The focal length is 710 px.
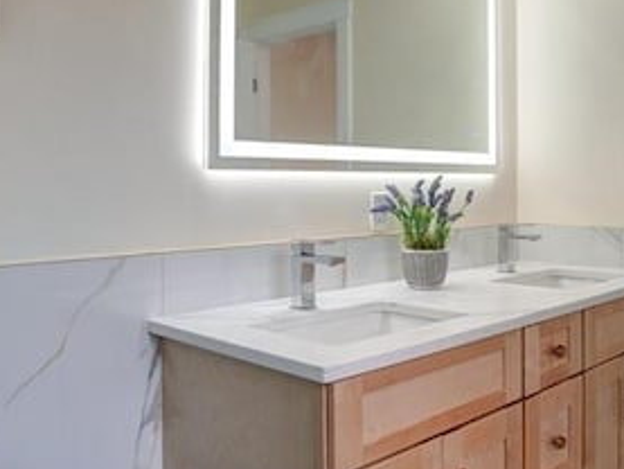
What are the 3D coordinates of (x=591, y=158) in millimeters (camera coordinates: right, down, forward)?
(1018, -273, 2462)

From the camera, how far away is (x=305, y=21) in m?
2.00

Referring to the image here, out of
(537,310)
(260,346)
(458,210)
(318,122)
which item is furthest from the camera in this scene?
(458,210)

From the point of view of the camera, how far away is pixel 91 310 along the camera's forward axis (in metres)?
1.61

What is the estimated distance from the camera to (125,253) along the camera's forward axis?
1.67 metres

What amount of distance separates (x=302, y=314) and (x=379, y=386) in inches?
17.3

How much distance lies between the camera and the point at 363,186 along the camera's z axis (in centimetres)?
215

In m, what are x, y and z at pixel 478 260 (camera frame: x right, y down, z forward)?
(0.60, 0.09, 2.50)

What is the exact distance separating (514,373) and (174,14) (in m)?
1.17

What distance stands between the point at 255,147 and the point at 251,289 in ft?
1.20

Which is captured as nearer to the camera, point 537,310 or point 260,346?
point 260,346

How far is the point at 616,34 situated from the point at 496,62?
0.45 m

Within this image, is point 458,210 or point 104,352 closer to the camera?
point 104,352

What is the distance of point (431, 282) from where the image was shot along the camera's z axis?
2.03m

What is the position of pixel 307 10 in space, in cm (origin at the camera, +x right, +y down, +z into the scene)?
(-1, -64, 200)

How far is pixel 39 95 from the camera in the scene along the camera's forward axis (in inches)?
60.7

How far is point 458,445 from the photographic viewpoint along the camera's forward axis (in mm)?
1499

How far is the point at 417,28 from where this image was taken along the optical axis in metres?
2.34

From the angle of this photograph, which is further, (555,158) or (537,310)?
(555,158)

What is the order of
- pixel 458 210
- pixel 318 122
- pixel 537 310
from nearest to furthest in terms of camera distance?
pixel 537 310
pixel 318 122
pixel 458 210

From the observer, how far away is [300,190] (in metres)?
2.00

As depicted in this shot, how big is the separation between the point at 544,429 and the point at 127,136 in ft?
3.96

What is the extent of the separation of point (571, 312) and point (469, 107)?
100 cm
